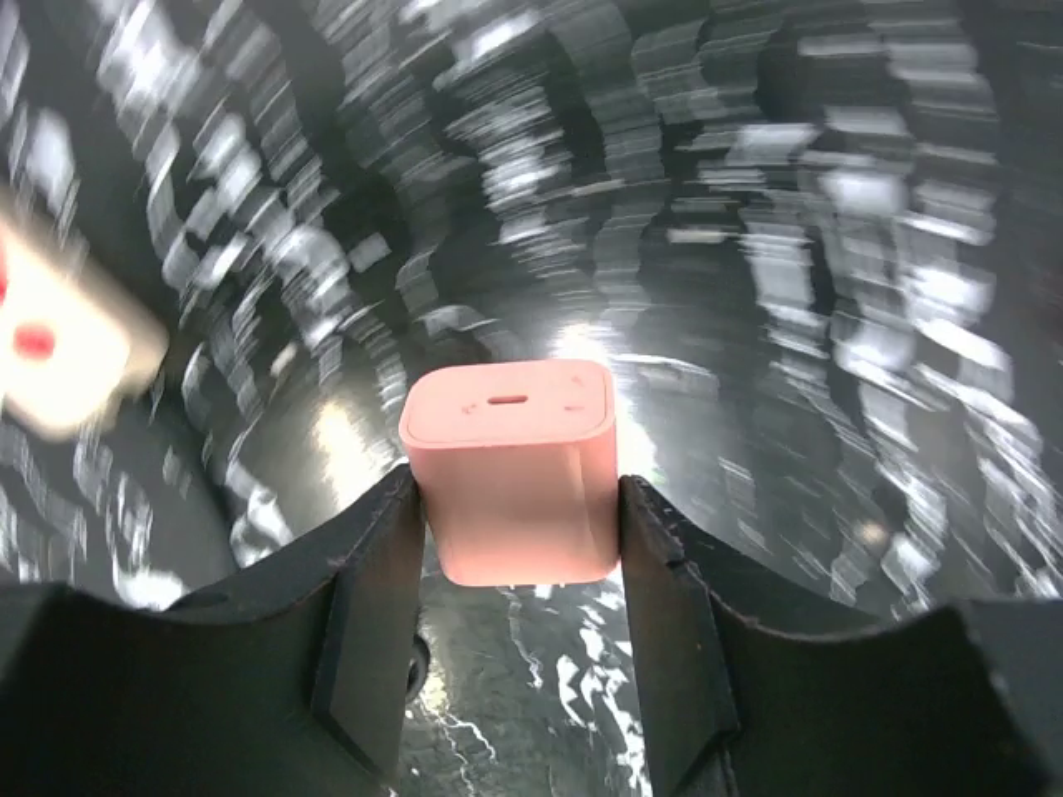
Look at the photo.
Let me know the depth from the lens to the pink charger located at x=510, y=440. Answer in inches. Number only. 4.6
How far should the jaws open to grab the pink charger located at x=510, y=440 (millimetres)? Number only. 39
